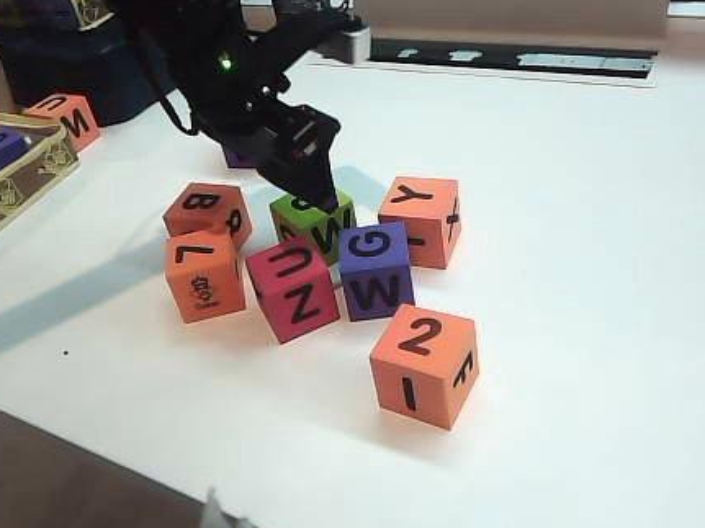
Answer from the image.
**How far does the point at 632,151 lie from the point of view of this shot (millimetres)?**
approx. 657 millimetres

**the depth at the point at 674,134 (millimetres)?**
approx. 663 millimetres

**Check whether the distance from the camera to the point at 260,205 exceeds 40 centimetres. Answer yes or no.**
yes

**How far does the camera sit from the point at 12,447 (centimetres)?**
approx. 148.9 centimetres

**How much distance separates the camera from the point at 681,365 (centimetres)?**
approx. 48.1 centimetres

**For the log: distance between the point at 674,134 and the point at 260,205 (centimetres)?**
approx. 36.7 centimetres

